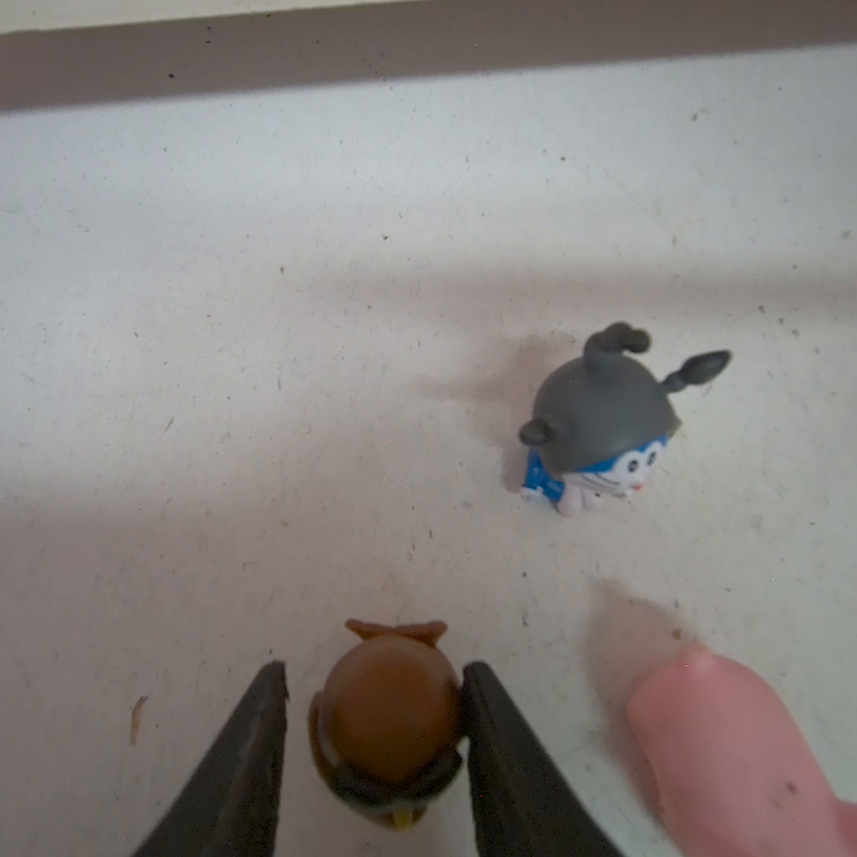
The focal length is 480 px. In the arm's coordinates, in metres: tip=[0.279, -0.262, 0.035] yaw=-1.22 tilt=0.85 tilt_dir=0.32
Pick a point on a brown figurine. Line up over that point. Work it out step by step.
Brown figurine: at (386, 717)
Where the gripper would land: (372, 691)
Gap right in the image ≈ 0.002 m
Gap up in the image ≈ -0.002 m
Image right, in the arm's axes = (cos(yaw), sin(yaw)) = (cos(-1.22), sin(-1.22)) = (0.344, -0.939)
Image up, in the arm's axes = (-sin(yaw), cos(yaw)) = (0.939, 0.344)
Move = gap right · image right + gap up · image up = 0.002 · (0.344, -0.939) + (-0.002) · (0.939, 0.344) = (-0.001, -0.003) m
New position = tip + move = (0.279, -0.262) + (-0.001, -0.003) = (0.278, -0.265) m
Length of the move = √((-0.001)² + (-0.003)²) = 0.003 m
Lined up already (within 0.02 m)? 0.003 < 0.02, so yes
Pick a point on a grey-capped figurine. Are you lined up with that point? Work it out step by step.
Grey-capped figurine: at (599, 422)
Where the gripper would land: (372, 691)
Gap right in the image ≈ 0.046 m
Gap up in the image ≈ 0.047 m
Image right, in the arm's axes = (cos(yaw), sin(yaw)) = (cos(-1.22), sin(-1.22)) = (0.344, -0.939)
Image up, in the arm's axes = (-sin(yaw), cos(yaw)) = (0.939, 0.344)
Move = gap right · image right + gap up · image up = 0.046 · (0.344, -0.939) + 0.047 · (0.939, 0.344) = (0.060, -0.027) m
New position = tip + move = (0.279, -0.262) + (0.060, -0.027) = (0.339, -0.289) m
Length of the move = √(0.060² + (-0.027)²) = 0.066 m
Lined up (within 0.02 m)? 0.066 ≥ 0.02, so no
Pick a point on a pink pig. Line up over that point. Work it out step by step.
Pink pig: at (722, 750)
Where the gripper would land: (372, 691)
Gap right in the image ≈ 0.067 m
Gap up in the image ≈ -0.011 m
Image right, in the arm's axes = (cos(yaw), sin(yaw)) = (cos(-1.22), sin(-1.22)) = (0.344, -0.939)
Image up, in the arm's axes = (-sin(yaw), cos(yaw)) = (0.939, 0.344)
Move = gap right · image right + gap up · image up = 0.067 · (0.344, -0.939) + (-0.011) · (0.939, 0.344) = (0.013, -0.067) m
New position = tip + move = (0.279, -0.262) + (0.013, -0.067) = (0.292, -0.329) m
Length of the move = √(0.013² + (-0.067)²) = 0.068 m
Lined up already (within 0.02 m)? 0.068 ≥ 0.02, so no
